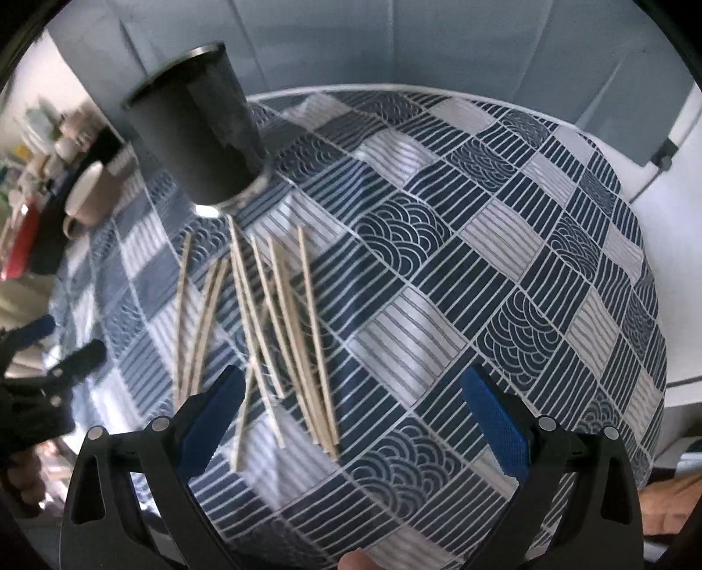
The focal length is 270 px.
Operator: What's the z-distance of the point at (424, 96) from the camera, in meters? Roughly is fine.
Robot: 0.31
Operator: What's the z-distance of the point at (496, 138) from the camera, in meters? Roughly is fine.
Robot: 0.28
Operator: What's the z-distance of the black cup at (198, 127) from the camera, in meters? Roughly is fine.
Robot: 0.17
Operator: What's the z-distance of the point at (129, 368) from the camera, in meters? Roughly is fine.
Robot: 0.21
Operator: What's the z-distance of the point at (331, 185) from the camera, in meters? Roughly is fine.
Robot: 0.26
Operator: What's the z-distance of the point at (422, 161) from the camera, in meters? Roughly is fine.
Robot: 0.27
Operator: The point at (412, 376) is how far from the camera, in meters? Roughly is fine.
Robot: 0.20
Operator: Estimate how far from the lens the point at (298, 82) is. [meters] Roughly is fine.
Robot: 0.32
